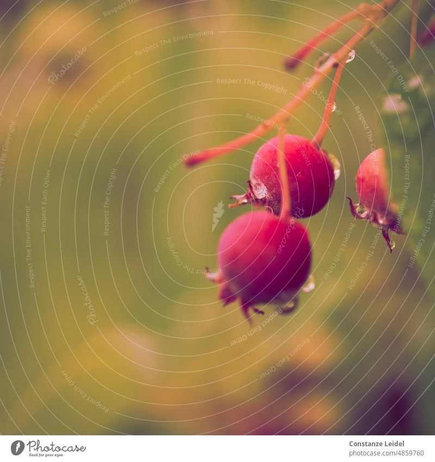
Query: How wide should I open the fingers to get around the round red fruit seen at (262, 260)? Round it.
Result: ~1 cm
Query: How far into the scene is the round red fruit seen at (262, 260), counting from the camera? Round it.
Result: ~6 cm
